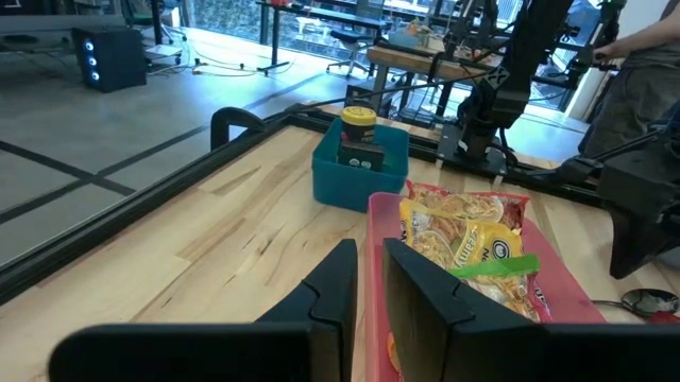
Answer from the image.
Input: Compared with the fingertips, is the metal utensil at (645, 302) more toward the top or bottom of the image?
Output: bottom
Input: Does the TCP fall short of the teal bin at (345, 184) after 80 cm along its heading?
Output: no
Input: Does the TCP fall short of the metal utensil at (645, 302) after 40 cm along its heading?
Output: no
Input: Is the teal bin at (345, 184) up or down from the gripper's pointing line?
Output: down
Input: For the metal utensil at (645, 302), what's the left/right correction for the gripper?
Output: 0.323 m to the right
